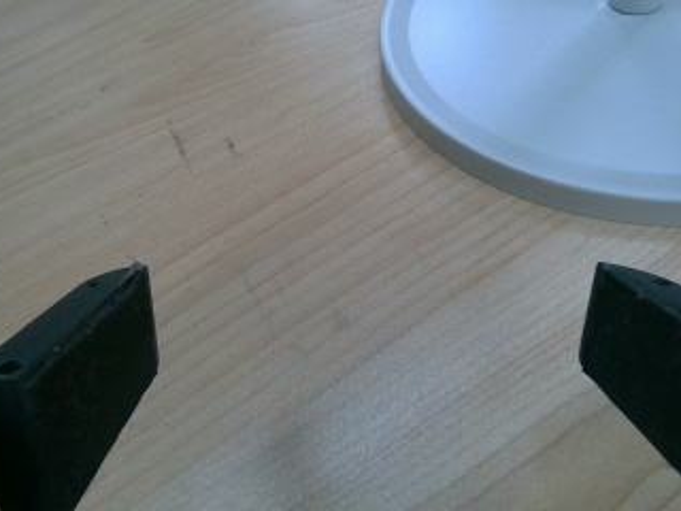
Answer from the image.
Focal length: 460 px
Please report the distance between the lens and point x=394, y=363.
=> 14.4 centimetres
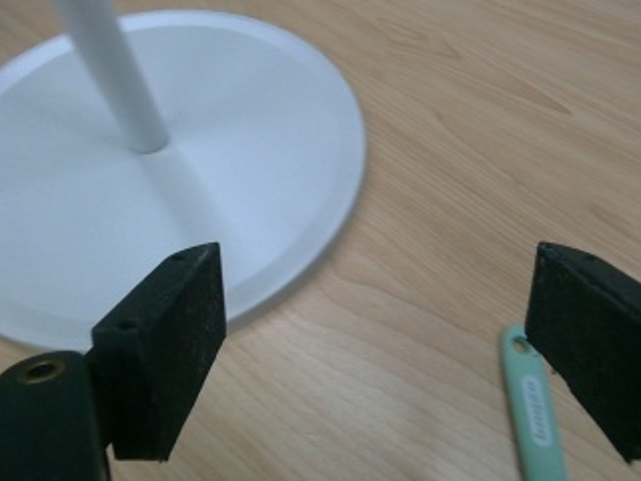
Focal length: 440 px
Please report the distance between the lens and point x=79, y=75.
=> 23.9 centimetres
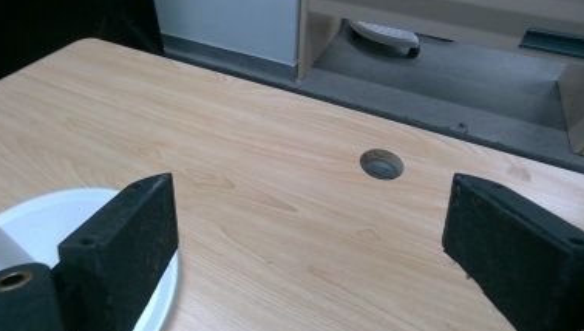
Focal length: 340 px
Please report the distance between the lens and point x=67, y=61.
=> 52.0 centimetres
